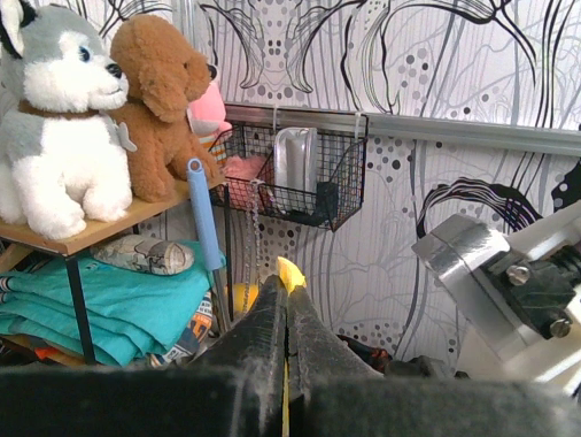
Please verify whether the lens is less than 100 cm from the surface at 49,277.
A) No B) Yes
B) Yes
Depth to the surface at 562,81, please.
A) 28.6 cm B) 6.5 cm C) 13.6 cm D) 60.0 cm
D) 60.0 cm
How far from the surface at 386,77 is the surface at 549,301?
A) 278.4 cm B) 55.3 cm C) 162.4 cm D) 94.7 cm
B) 55.3 cm
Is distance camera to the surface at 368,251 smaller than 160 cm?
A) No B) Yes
B) Yes
